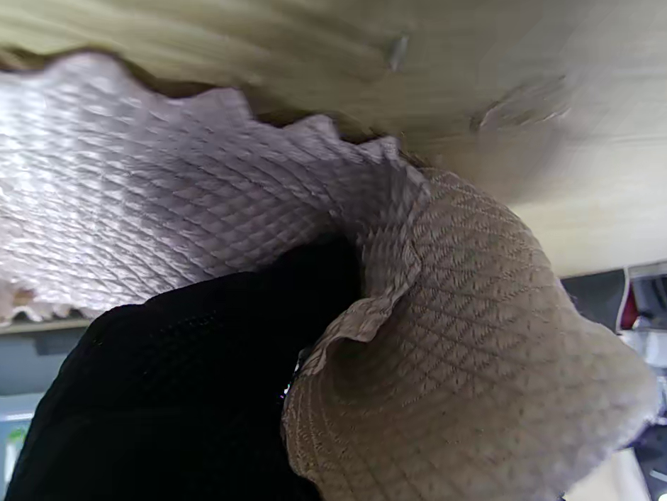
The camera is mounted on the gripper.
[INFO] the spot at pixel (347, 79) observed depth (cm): 5.5
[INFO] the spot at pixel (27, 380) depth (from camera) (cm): 19.9
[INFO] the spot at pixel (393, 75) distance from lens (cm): 5.6
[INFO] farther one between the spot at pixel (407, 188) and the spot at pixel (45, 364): spot at pixel (45, 364)
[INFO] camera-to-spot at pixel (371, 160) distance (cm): 7.5
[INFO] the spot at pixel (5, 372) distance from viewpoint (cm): 19.7
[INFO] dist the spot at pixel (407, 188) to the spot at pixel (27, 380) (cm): 24.1
